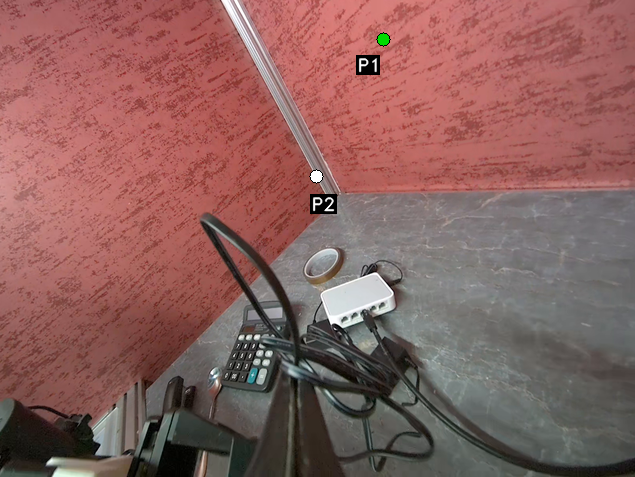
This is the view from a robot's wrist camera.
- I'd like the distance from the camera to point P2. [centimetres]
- 87.4 cm.
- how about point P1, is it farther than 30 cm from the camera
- Yes.
